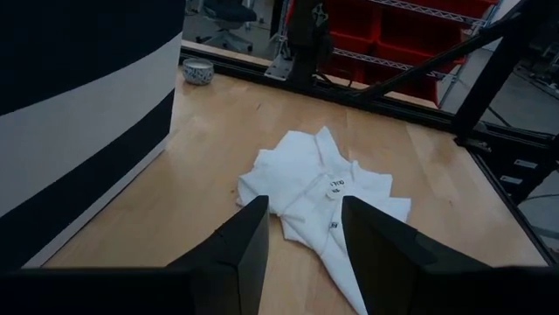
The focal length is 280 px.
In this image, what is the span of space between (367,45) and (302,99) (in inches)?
58.77

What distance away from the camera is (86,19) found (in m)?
0.16

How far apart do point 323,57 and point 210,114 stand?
0.27m

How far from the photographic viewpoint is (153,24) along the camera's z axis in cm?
23.0

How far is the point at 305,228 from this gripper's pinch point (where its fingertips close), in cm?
19.4

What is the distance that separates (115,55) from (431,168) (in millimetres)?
465

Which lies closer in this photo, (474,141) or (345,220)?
(345,220)

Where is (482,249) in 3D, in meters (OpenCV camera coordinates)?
(0.242, 0.108, 0.337)

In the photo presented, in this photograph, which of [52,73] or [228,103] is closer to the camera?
[52,73]

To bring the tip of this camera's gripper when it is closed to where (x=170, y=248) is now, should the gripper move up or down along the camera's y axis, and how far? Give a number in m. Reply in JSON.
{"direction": "down", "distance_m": 0.063}

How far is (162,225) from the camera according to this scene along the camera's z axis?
0.916 ft

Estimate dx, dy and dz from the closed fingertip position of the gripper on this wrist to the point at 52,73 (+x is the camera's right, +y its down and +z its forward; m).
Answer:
(-0.135, -0.066, 0.043)

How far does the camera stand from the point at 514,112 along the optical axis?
3.14 m

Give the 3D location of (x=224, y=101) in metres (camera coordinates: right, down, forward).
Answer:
(-0.106, -0.107, 0.522)

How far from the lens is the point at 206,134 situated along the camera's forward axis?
42.5 cm

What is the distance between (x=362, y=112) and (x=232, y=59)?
327 millimetres

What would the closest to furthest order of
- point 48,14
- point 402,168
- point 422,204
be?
point 48,14 < point 422,204 < point 402,168

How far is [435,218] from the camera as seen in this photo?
368 millimetres

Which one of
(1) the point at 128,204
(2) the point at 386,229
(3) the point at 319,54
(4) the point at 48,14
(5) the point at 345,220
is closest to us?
(2) the point at 386,229

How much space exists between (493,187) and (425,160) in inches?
4.39

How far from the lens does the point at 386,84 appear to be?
59.4cm

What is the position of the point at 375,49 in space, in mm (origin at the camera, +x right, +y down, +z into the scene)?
(613, -725, 1846)

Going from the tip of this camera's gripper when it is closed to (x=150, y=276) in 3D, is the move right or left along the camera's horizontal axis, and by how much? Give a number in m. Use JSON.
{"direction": "left", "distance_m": 0.027}

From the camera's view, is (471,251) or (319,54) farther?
(319,54)

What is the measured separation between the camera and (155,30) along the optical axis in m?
0.24

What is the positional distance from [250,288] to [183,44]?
766mm

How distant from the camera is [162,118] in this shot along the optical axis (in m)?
0.33
